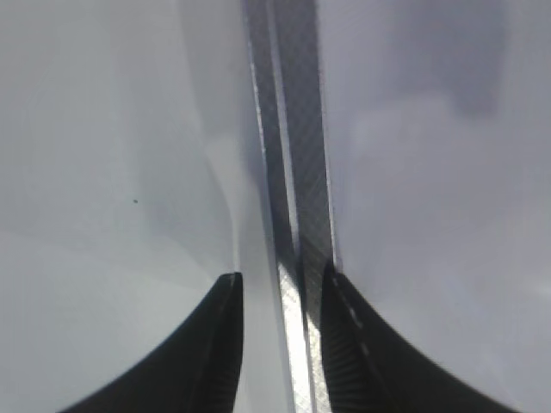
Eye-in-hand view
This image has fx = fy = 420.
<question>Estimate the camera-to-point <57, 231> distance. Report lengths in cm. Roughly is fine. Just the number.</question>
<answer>12</answer>
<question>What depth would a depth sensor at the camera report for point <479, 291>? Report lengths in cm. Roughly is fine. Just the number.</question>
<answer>13</answer>
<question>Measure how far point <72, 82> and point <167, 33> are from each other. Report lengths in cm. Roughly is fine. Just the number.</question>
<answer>3</answer>
